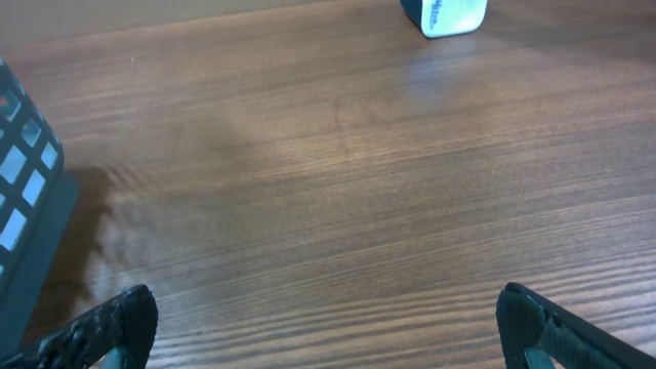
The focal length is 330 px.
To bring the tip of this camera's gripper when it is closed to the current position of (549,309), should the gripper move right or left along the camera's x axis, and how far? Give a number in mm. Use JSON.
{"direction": "right", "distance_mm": 53}

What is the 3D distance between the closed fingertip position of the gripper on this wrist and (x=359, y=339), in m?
0.130

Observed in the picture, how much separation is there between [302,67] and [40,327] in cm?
35.5

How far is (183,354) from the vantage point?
0.208 m

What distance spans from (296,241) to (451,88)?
24.9cm

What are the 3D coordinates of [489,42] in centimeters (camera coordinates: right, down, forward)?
(21.0, -18.6, 43.0)

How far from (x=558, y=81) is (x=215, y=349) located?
1.390ft

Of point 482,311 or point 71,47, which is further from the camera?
point 71,47

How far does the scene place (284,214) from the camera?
27.3cm

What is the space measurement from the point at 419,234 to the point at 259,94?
24.6 cm

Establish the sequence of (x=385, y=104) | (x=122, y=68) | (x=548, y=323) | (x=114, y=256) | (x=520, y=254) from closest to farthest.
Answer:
1. (x=548, y=323)
2. (x=520, y=254)
3. (x=114, y=256)
4. (x=385, y=104)
5. (x=122, y=68)

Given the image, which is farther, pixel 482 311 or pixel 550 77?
pixel 550 77

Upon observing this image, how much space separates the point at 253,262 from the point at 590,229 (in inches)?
9.93

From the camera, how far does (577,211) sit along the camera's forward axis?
256 millimetres

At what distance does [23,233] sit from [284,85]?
27.8 cm

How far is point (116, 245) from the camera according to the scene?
265 millimetres

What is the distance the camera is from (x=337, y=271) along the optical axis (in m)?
0.238

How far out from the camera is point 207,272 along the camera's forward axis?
24.4 centimetres

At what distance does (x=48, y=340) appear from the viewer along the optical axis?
0.065 m

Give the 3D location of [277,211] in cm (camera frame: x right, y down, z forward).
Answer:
(-4.2, 2.2, 27.5)

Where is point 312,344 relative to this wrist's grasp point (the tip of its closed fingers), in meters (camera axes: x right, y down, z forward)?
(-0.009, 0.066, 0.112)

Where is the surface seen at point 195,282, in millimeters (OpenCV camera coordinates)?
(-96, 70, 240)

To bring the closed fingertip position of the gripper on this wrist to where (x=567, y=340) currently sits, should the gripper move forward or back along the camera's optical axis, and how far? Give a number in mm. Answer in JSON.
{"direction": "back", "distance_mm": 27}

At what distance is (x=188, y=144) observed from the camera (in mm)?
339

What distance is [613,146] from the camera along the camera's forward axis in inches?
11.73

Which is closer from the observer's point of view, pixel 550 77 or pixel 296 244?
pixel 296 244

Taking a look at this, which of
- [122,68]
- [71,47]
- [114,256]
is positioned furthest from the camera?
[71,47]
